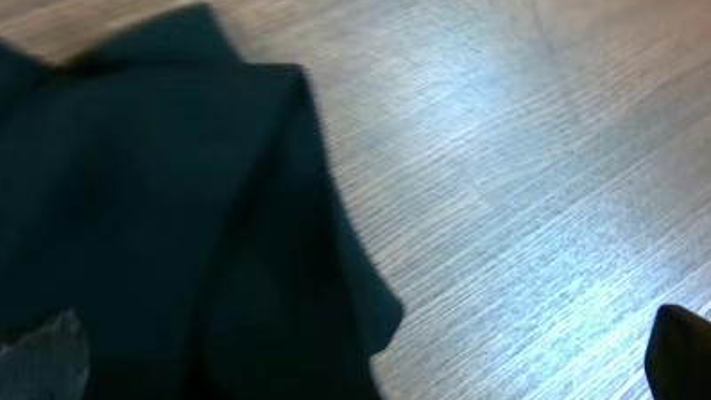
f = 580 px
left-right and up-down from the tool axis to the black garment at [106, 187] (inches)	left: 3.6 and down: 1.3
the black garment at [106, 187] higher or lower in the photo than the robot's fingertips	higher
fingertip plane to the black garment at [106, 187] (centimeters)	10.0
